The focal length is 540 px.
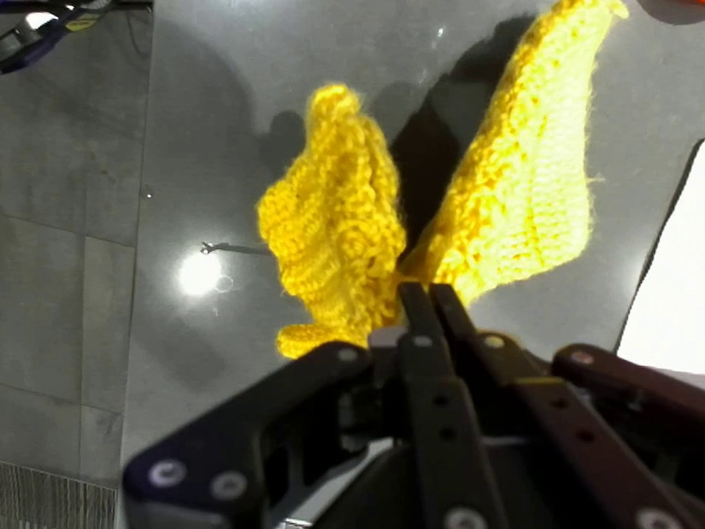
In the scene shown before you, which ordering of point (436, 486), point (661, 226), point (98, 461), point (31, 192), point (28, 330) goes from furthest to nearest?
1. point (98, 461)
2. point (28, 330)
3. point (31, 192)
4. point (661, 226)
5. point (436, 486)

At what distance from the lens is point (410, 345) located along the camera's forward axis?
12.6cm

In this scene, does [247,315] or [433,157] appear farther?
[247,315]

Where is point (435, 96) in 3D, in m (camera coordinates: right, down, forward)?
(0.050, -0.101, 0.327)

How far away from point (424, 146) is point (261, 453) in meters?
0.277

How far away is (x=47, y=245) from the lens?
1.355 meters

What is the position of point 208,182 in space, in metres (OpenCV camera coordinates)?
(-0.097, -0.055, 0.358)

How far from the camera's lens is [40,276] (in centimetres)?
139.6

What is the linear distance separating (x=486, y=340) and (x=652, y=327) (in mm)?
320

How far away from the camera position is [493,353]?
0.408 feet

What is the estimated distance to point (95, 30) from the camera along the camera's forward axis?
3.691 ft

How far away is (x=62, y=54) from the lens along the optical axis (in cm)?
115.1

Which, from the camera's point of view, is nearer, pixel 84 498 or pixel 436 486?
pixel 436 486

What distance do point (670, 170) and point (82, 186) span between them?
4.179 feet

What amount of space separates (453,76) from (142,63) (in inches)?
40.48

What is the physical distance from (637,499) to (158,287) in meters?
0.369

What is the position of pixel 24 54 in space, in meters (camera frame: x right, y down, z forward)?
(-0.289, -0.186, 0.464)

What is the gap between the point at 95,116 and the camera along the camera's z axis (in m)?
1.205

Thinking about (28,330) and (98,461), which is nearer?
(28,330)

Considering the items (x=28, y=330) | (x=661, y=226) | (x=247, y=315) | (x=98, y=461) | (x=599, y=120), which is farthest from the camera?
(x=98, y=461)

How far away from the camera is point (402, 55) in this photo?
31.8 cm

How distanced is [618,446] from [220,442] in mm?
65

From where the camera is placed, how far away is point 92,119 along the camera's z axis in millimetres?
1209
